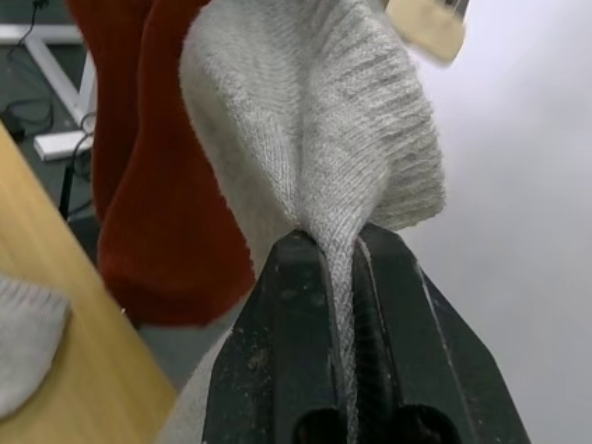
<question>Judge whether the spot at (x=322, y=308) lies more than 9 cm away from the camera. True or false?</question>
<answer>false</answer>
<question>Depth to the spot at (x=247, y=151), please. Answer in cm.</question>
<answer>10.2 cm</answer>
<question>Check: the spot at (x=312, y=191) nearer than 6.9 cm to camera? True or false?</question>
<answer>false</answer>
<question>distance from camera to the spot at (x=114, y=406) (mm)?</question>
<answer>235 mm</answer>
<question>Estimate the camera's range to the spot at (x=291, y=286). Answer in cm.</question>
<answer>7.3 cm</answer>
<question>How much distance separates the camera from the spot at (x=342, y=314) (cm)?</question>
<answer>7.8 cm</answer>
